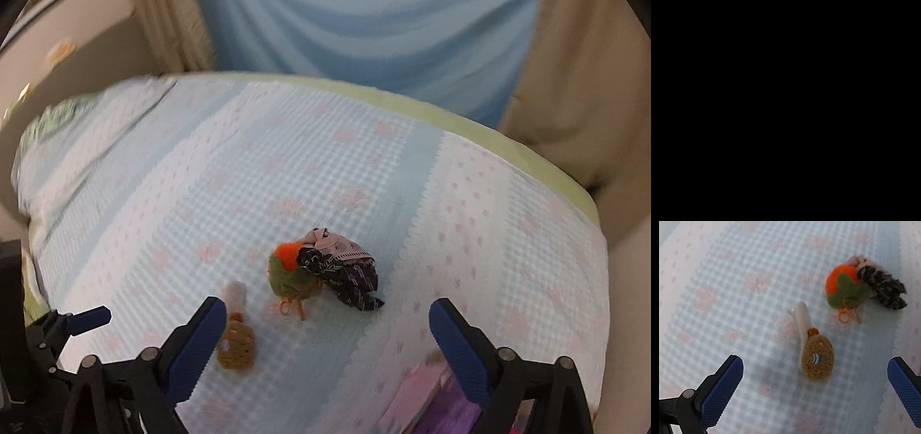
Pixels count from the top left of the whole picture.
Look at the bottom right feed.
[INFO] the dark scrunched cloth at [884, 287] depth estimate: 0.25 meters
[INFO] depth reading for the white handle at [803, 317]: 0.27 meters
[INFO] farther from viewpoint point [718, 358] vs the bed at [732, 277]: the bed at [732, 277]
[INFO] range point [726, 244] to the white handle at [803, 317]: 0.22 meters
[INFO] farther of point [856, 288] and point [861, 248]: point [861, 248]
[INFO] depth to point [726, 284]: 0.28 meters
